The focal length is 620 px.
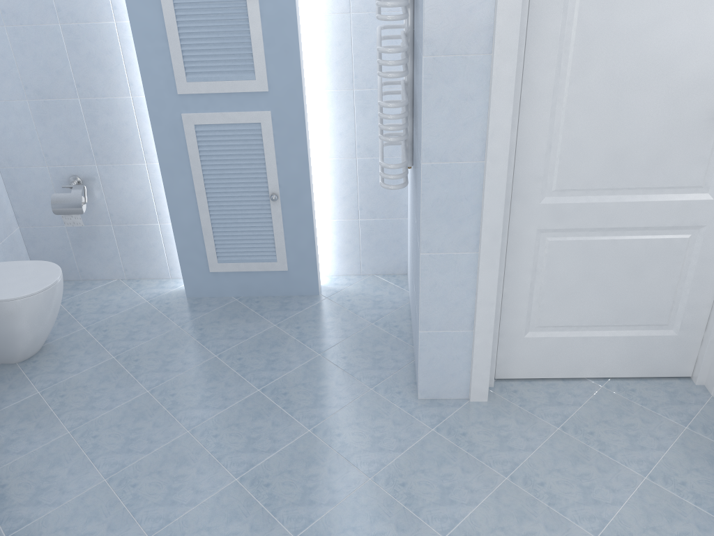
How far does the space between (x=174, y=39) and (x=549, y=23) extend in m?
1.54

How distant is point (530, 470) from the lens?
2.16 metres

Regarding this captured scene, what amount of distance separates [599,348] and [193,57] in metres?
2.07

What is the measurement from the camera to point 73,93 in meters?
2.93

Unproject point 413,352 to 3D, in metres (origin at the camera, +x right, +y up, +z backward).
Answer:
(0.25, -0.38, -2.77)

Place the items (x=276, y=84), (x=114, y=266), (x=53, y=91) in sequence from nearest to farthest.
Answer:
(x=276, y=84) < (x=53, y=91) < (x=114, y=266)

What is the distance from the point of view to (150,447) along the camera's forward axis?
233 cm

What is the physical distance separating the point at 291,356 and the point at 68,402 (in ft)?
3.08

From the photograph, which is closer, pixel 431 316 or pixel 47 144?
pixel 431 316

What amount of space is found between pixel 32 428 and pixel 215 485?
0.84 m

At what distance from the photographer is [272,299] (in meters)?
3.19

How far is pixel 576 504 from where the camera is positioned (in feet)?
6.66

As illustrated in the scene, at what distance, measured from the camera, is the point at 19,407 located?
8.36 ft

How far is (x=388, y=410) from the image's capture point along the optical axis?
2.45 m

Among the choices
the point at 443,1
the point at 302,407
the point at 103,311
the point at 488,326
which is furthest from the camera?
the point at 103,311

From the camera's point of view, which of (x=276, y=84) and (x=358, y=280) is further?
(x=358, y=280)

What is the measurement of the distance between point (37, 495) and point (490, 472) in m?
1.58

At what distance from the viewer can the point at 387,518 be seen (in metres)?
2.01

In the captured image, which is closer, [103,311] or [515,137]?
[515,137]

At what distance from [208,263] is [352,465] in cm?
138

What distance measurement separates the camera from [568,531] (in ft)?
6.38

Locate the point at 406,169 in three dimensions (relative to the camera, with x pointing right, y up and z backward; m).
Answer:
(0.18, 0.36, -2.28)

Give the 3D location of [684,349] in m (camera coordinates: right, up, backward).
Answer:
(1.31, -0.32, -2.47)
